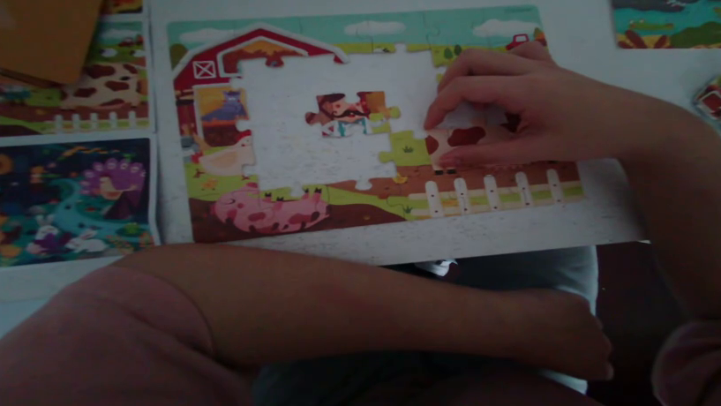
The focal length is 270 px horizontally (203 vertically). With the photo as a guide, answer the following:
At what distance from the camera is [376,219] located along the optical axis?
218 mm

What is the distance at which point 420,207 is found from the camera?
0.217 meters

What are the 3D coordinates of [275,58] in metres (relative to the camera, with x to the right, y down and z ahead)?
(-0.068, -0.151, 0.203)

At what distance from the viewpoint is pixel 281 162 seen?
8.47 inches

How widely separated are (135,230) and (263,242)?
0.090 meters

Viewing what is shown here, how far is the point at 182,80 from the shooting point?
205mm

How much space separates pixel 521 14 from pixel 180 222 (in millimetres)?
358

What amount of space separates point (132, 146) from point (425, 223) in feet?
0.775

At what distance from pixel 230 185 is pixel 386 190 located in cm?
11.9

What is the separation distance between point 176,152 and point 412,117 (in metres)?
0.186

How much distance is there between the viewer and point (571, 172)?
0.700 feet

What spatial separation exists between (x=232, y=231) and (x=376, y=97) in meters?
0.177

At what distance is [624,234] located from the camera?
8.73 inches

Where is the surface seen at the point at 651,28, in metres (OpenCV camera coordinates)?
(0.259, -0.203, 0.197)

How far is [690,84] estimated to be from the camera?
0.203 meters

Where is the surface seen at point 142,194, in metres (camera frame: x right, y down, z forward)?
(-0.158, -0.009, 0.212)

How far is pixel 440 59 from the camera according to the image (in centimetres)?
20.4

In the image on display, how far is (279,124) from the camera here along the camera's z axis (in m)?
0.212
